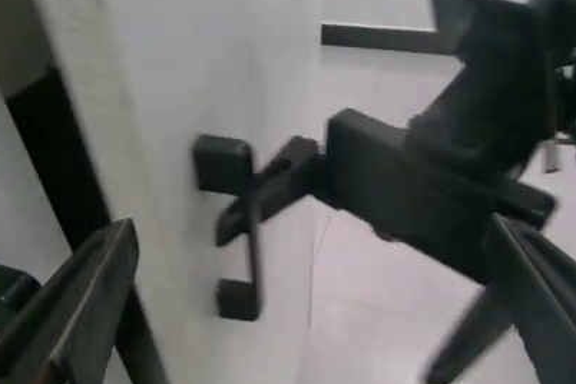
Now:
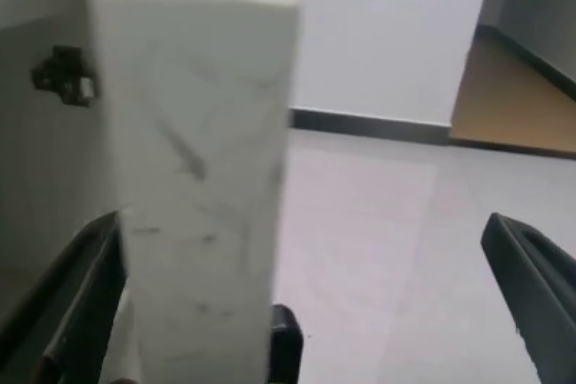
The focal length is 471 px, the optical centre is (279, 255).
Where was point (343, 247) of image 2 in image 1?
hidden
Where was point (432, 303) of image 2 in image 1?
[572, 234]
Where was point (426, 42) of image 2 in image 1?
out of view
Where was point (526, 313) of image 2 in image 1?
on the gripper
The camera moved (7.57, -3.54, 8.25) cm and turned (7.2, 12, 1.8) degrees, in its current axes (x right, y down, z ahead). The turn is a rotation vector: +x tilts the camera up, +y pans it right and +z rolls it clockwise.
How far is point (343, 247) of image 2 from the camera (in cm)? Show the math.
Match in image 1: hidden, so can't triangulate
Estimated depth ~ 122.2 cm
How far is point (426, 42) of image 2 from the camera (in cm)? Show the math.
Match in image 1: out of view, so can't triangulate
Estimated depth ~ 172.3 cm
